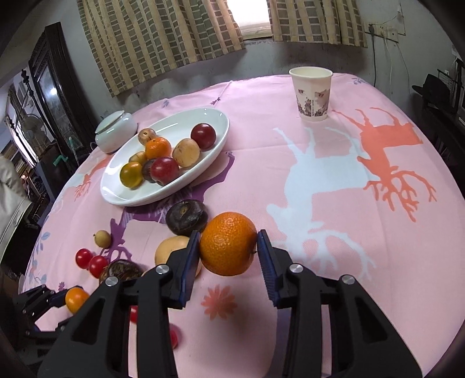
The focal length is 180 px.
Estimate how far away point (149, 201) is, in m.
0.208
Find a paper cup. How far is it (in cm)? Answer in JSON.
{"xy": [312, 82], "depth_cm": 20.6}
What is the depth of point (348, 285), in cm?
5.9
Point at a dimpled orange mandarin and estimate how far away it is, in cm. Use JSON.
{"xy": [228, 240], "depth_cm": 10.3}
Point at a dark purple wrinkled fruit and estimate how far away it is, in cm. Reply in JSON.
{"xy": [188, 215], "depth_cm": 17.8}
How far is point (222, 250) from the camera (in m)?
0.103
